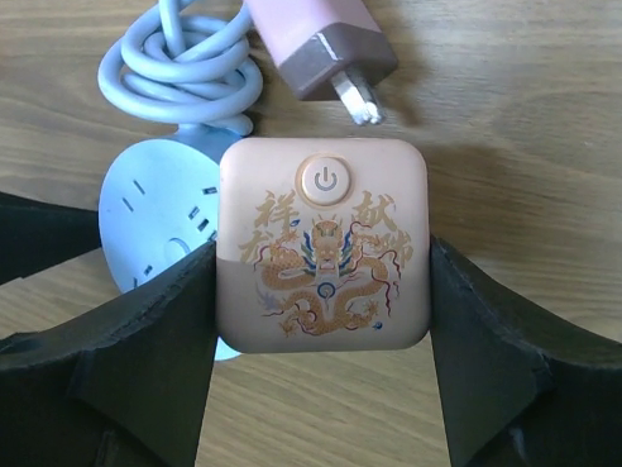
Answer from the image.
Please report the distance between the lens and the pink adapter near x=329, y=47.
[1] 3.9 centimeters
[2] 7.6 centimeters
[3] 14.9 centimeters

3

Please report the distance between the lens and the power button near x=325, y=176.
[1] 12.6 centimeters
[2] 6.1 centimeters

1

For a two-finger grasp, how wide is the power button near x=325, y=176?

1.2 centimeters

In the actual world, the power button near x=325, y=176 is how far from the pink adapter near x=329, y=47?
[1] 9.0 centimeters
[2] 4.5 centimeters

2

